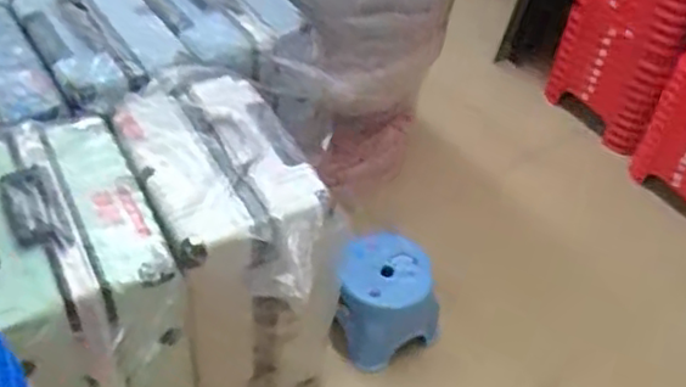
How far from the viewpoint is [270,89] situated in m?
1.59

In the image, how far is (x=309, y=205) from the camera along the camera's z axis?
1311 millimetres

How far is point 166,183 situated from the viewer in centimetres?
133.0

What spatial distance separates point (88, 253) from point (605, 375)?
1376 mm

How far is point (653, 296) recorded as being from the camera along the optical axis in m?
2.18

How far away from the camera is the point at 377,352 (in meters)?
1.88

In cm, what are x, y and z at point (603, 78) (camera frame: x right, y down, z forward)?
(87.8, -38.7, 255.4)

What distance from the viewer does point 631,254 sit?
227.8 centimetres

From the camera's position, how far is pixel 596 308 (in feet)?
7.21

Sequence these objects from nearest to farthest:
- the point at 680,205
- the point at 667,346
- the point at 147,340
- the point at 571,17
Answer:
the point at 147,340 → the point at 667,346 → the point at 680,205 → the point at 571,17

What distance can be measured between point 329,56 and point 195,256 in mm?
740

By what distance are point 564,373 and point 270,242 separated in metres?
1.04

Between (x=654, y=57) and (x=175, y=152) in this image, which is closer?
(x=175, y=152)

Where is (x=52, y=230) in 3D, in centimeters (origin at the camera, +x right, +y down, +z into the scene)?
(-45.2, 5.8, 120.0)

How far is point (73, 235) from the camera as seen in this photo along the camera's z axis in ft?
3.97

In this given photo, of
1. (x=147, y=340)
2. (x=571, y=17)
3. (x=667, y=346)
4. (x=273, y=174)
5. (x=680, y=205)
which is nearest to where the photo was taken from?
(x=147, y=340)

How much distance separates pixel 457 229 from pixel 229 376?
1.23 metres

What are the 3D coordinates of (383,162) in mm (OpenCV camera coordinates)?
(119, -90, 2224)

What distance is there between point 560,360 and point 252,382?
889mm

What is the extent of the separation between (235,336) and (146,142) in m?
0.39

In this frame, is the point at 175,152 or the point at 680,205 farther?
the point at 680,205

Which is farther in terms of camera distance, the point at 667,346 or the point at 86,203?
the point at 667,346

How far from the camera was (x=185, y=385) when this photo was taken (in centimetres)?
144.8
